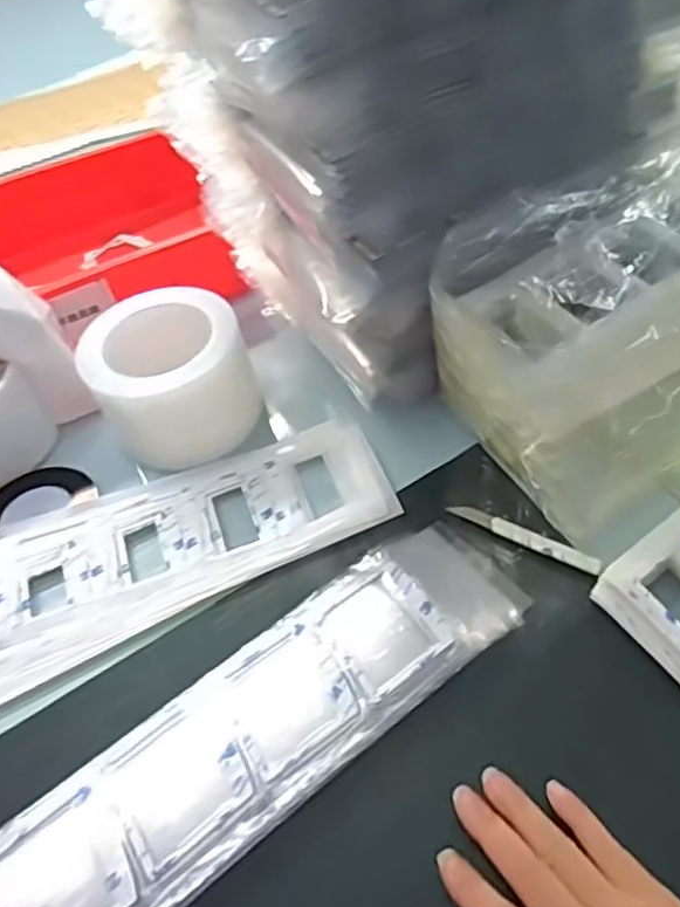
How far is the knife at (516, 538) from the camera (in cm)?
46.7
